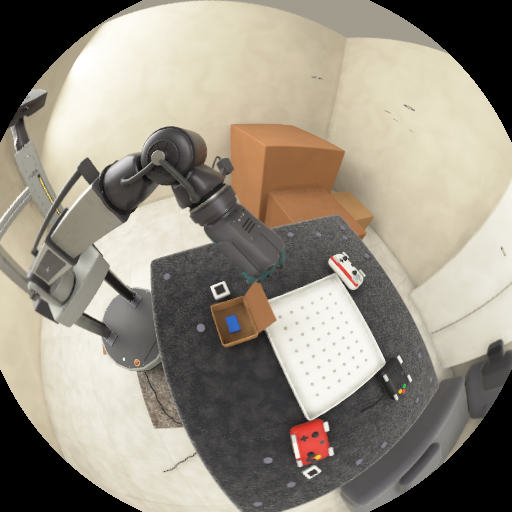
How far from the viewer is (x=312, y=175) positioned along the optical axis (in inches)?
53.77

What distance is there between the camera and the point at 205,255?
0.670 m

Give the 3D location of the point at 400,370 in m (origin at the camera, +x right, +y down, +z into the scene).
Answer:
(0.535, 0.424, 0.354)

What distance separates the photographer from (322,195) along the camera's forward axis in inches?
55.63

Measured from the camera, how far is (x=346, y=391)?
1.225 feet

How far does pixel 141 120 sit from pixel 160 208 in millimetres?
1193

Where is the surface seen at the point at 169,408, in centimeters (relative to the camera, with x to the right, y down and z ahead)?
(-61.5, 108.4, 73.2)

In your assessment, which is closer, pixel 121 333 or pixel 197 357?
pixel 197 357

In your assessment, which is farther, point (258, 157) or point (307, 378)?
point (258, 157)

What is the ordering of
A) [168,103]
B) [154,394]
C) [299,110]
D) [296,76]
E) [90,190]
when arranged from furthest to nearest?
1. [299,110]
2. [296,76]
3. [168,103]
4. [154,394]
5. [90,190]

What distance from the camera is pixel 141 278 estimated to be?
1.339 m

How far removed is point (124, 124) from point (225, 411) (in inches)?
96.61

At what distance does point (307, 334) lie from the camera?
502 millimetres

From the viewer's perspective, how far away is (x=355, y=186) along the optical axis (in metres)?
2.028

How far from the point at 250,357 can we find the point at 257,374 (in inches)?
2.35

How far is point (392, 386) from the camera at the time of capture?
32.4cm

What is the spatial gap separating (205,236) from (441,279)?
2.538 meters

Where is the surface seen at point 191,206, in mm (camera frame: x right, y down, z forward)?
(-76, -58, 183)

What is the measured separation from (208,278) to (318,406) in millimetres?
594

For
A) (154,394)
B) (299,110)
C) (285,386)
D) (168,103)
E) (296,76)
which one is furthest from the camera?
(299,110)

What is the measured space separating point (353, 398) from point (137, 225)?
8.056ft

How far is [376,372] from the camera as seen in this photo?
383mm

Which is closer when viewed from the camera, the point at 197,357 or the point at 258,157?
the point at 197,357
